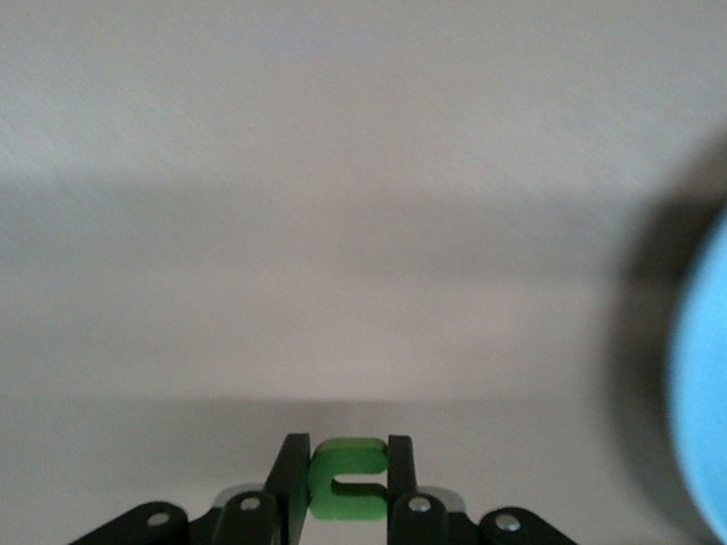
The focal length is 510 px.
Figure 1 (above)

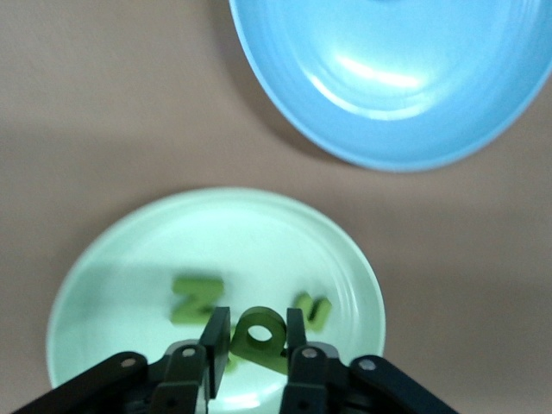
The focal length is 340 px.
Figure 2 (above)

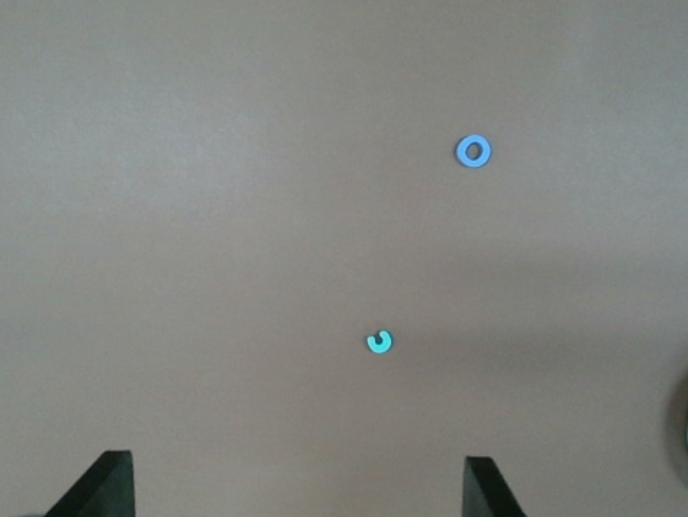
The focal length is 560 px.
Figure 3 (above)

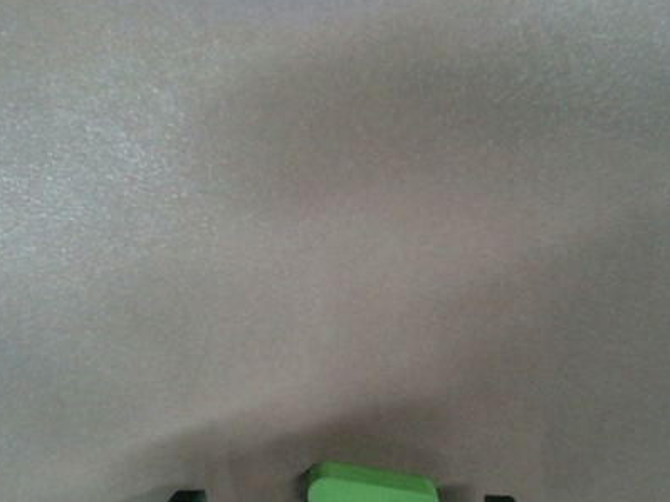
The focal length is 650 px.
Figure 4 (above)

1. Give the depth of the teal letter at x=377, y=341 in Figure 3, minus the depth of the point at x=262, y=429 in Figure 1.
16.8 inches
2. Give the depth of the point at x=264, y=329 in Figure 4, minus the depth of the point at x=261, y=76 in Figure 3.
-16.9 inches
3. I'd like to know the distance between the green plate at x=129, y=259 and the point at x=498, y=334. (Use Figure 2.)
11.0 inches
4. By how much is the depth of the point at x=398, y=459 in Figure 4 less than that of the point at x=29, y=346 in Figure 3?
17.8 inches
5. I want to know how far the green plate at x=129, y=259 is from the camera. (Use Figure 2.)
7.3 inches
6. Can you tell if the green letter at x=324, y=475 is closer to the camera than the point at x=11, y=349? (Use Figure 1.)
yep
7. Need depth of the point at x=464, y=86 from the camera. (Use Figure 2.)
8.2 inches
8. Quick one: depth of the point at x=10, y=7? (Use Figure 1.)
6.3 inches
